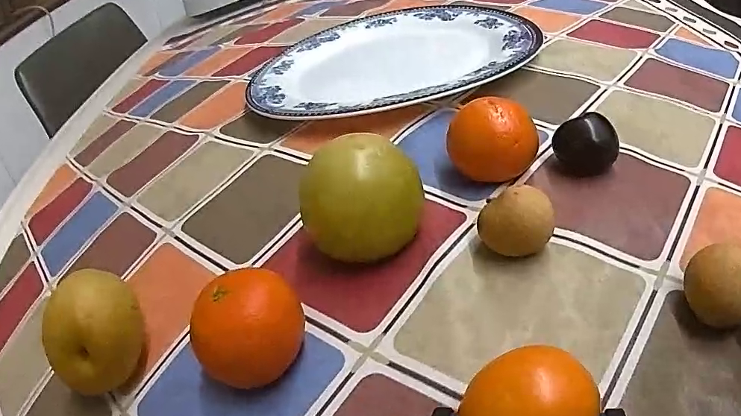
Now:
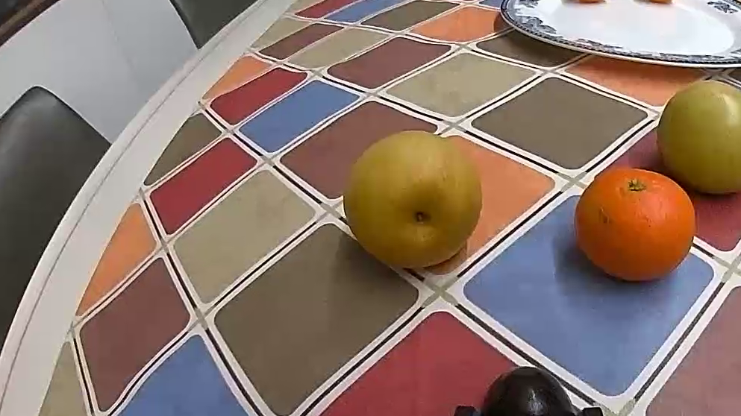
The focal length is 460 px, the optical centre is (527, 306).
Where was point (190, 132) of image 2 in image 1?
[12, 255]
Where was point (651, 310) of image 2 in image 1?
[270, 415]
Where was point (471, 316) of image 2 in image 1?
out of view
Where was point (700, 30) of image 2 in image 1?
[450, 57]
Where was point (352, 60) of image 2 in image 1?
[128, 164]
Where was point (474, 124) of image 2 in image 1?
[183, 226]
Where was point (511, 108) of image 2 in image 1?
[220, 200]
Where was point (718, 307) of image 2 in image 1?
[341, 404]
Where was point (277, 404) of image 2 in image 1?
out of view
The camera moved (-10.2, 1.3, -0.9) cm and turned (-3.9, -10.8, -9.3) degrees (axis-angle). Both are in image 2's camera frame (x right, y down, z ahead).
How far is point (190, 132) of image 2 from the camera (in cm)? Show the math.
Same point in image 1: (12, 255)
Lens distortion: too large to triangulate
Depth ≈ 25.6 cm
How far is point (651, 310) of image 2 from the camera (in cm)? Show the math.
Same point in image 1: (270, 415)
Lens distortion: too large to triangulate
Depth ≈ 15.1 cm
